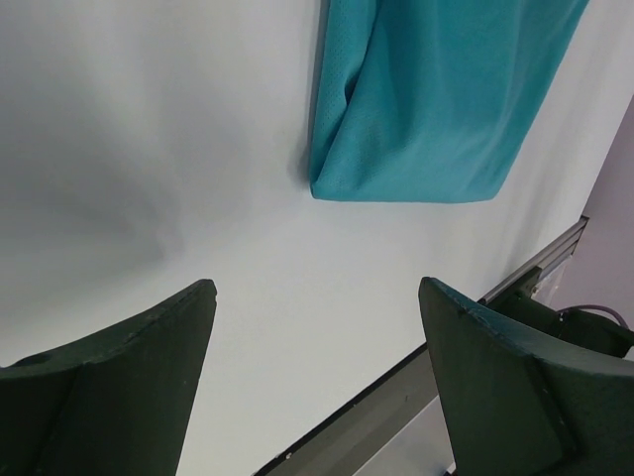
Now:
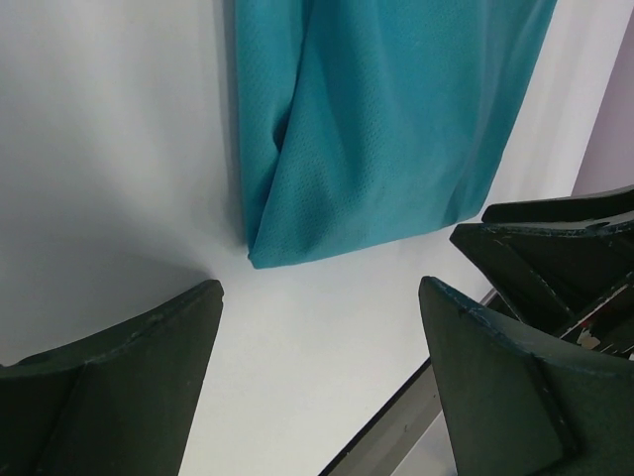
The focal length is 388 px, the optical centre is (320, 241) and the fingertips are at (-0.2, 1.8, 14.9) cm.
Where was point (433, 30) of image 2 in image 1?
[476, 24]
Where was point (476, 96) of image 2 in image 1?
[503, 86]
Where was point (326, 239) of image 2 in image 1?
[374, 180]
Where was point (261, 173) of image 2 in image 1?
[330, 120]
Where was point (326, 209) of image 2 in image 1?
[377, 154]
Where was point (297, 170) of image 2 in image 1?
[359, 120]
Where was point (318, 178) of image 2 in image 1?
[374, 128]
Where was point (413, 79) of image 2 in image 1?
[456, 62]
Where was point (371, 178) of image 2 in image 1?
[417, 132]
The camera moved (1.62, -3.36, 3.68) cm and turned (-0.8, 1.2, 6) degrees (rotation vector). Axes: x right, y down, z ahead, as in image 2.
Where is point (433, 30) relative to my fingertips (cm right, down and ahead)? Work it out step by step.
Same point in image 1: (476, 24)
Lens distortion: small
With the camera's turn undone = (476, 24) rotated by (0.8, -1.2, -6) degrees = (444, 4)
Parallax in y = 4 − 30 = -26 px
Pixels from centre = 4 − 241 = -237 px
Depth = (focal length × move down − pixels from centre × move ahead) ÷ parallax = (388 × (-3.36) − (-237) × 3.68) ÷ (-26) = (-1303.68 − (-872.16)) ÷ (-26) = -431.52 ÷ (-26) = 16.6 cm
Right of the camera ≈ 4.9 cm
Down from the camera ≈ -9.2 cm
From the fingertips = (right, down, depth) − fingertips = (4.9, -9.2, 16.6) − (-0.2, 1.8, 14.9) = (5.1, -11.0, 1.7) cm
Between the fingers? no
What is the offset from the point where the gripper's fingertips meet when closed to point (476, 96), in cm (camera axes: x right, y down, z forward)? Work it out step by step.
Same point in image 1: (503, 86)
Lens distortion: small
With the camera's turn undone = (503, 86) rotated by (0.8, -1.2, -6) degrees = (477, 63)
Parallax in y = 63 − 96 = -33 px
Pixels from centre = 63 − 241 = -178 px
Depth = (focal length × move down − pixels from centre × move ahead) ÷ parallax = (388 × (-3.36) − (-178) × 3.68) ÷ (-33) = (-1303.68 − (-655.04)) ÷ (-33) = -648.64 ÷ (-33) = 19.7 cm
Right of the camera = (x − centre x) × depth ÷ focal length = (476 − 320) × 19.7 ÷ 388 = 7.9 cm
Down from the camera = (y − centre y) × depth ÷ focal length = (96 − 241) × 19.7 ÷ 388 = -7.4 cm
From the fingertips = (right, down, depth) − fingertips = (7.9, -7.4, 19.7) − (-0.2, 1.8, 14.9) = (8.1, -9.2, 4.8) cm
Between the fingers? no
